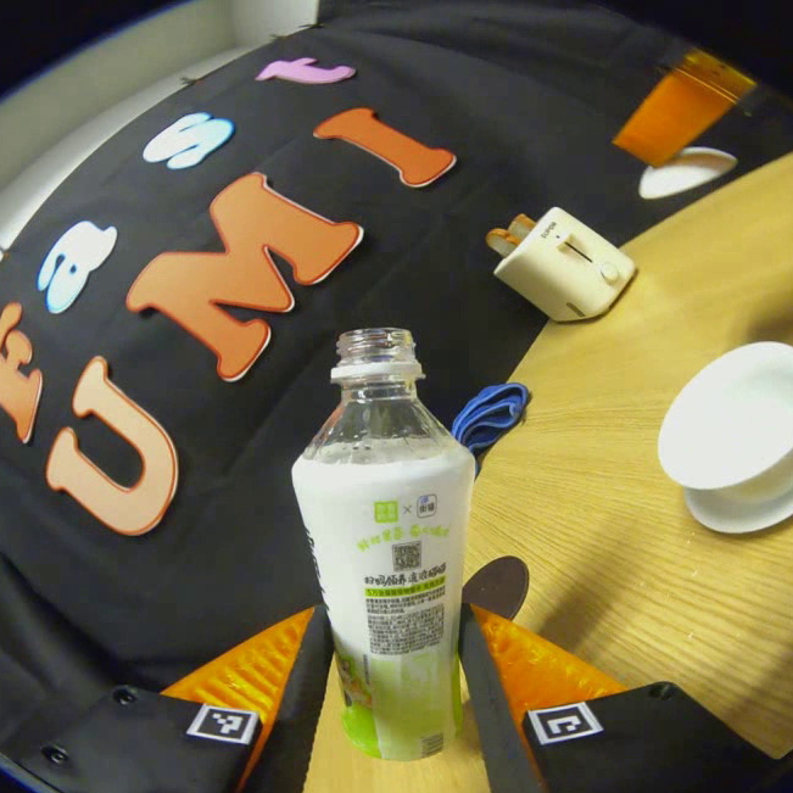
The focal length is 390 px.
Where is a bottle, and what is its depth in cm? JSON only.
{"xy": [383, 469], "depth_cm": 9.9}
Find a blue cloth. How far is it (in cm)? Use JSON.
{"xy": [491, 414], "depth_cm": 51.2}
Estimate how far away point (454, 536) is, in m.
0.11
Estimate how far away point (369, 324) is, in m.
0.58
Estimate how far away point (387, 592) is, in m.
0.10
